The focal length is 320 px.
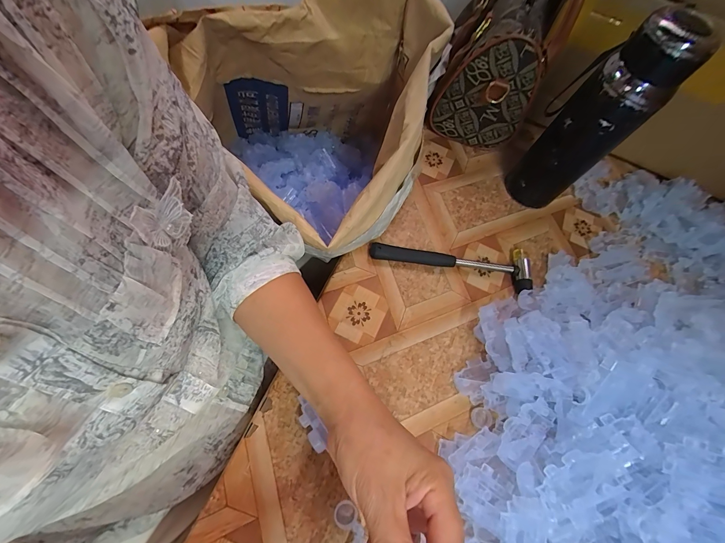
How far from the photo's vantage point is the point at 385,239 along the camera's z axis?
412 mm

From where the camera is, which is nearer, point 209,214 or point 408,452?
point 408,452

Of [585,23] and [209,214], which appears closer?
[209,214]

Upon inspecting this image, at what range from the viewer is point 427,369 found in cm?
35.5

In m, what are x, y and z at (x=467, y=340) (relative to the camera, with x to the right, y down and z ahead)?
(0.124, 0.081, 0.375)

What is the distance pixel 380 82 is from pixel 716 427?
707mm

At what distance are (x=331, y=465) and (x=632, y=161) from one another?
0.676 m

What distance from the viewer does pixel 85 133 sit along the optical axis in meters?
0.154

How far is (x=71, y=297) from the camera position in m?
0.166

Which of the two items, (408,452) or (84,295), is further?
(408,452)

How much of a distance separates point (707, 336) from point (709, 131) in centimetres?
34.9

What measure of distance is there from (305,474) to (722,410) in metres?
0.373

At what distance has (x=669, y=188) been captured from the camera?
0.493 metres

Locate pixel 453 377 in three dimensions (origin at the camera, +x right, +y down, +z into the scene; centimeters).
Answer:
(10.0, 11.5, 34.9)

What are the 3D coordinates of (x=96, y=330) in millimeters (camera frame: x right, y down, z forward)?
(-147, 33, 176)

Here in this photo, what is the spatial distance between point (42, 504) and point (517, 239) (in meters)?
0.519

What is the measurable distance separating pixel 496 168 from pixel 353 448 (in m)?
0.458

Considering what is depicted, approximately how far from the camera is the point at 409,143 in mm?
382

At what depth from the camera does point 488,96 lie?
1.395 ft

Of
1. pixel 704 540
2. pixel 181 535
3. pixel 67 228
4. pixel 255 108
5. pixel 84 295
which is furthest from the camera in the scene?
pixel 255 108

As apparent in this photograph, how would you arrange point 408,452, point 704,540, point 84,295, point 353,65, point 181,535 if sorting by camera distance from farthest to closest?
point 353,65, point 181,535, point 704,540, point 408,452, point 84,295

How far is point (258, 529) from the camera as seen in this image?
276 mm

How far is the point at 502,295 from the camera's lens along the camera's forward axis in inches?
15.99
